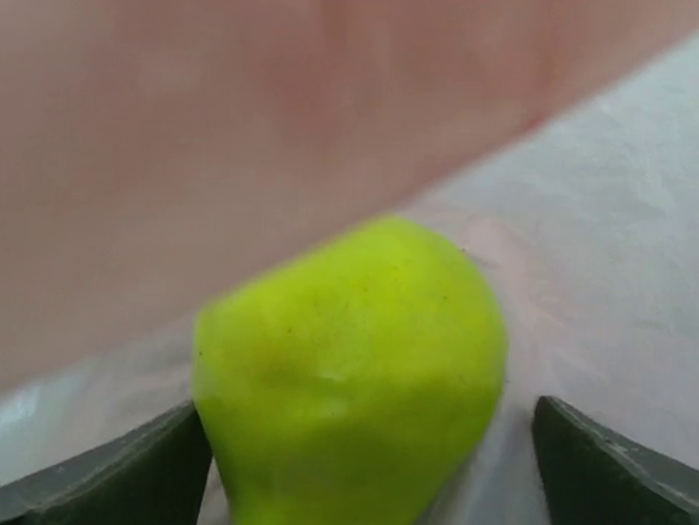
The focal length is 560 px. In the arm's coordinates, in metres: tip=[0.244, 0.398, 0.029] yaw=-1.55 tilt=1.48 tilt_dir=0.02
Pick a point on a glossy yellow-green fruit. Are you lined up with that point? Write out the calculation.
Glossy yellow-green fruit: at (350, 369)
Spot straight below the gripper: (376, 406)
Gap right in the picture ≈ -0.001 m
Gap up in the picture ≈ -0.014 m, after correcting for the viewing angle (in raw pixels, the point is above the landing spot)
Picture right, in the arm's axes = (cos(yaw), sin(yaw)) = (cos(-1.55), sin(-1.55)) = (0.021, -1.000)
Picture up, in the arm's axes = (-sin(yaw), cos(yaw)) = (1.000, 0.021)
Move = gap right * picture right + gap up * picture up = -0.001 * (0.021, -1.000) + (-0.014) * (1.000, 0.021) = (-0.014, 0.001) m
Target = tip + move = (0.244, 0.398) + (-0.014, 0.001) = (0.230, 0.399) m
Distance to move = sqrt((-0.014)^2 + 0.001^2) = 0.014 m
Lined up (within 0.02 m)? 0.014 < 0.02, so yes
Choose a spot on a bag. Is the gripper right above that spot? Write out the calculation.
Bag: at (658, 243)
Spot straight below the gripper: (376, 406)
Gap right in the picture ≈ 0.093 m
Gap up in the picture ≈ 0.062 m
Picture right, in the arm's axes = (cos(yaw), sin(yaw)) = (cos(-1.55), sin(-1.55)) = (0.021, -1.000)
Picture up, in the arm's axes = (-sin(yaw), cos(yaw)) = (1.000, 0.021)
Move = gap right * picture right + gap up * picture up = 0.093 * (0.021, -1.000) + 0.062 * (1.000, 0.021) = (0.064, -0.092) m
Target = tip + move = (0.244, 0.398) + (0.064, -0.092) = (0.308, 0.306) m
Distance to move = sqrt(0.064^2 + (-0.092)^2) = 0.112 m
Lined up (within 0.02 m)? 0.112 >= 0.02, so no
